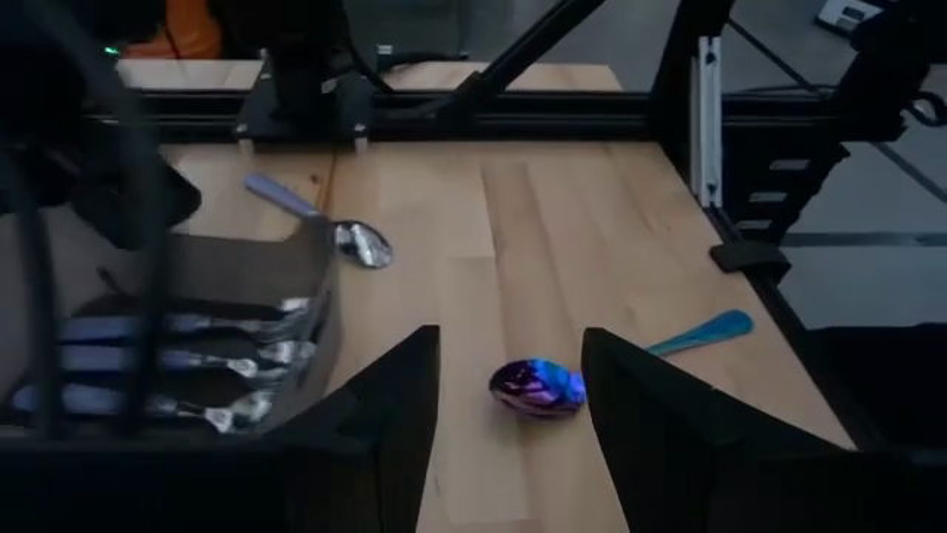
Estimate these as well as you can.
If this photo were rotated 180 degrees, which side of the iridescent spoon at column 537, row 387 would the teal handle at column 731, row 324 be on: left or right?
left
If the teal handle at column 731, row 324 stays put and the iridescent spoon at column 537, row 387 is nudged so they touch, which way is the iridescent spoon at column 537, row 387 nudged, left or right, as the camera sees it?
right
